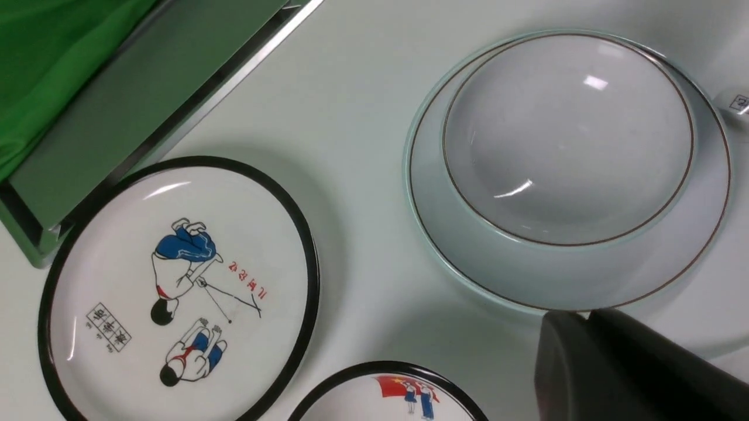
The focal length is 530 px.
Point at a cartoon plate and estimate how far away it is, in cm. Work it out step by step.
Position in the image: (178, 313)
Endpoints: (44, 288), (319, 288)
Span in the image = 319 − 44 = 275 px
Actual span ≈ 18.6 cm
Distance = focal length × actual span / span in the image = 530 × 18.6 / 275 = 35.8 cm
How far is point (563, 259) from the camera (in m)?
0.311
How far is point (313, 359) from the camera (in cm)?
32.8
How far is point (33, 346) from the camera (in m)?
0.367
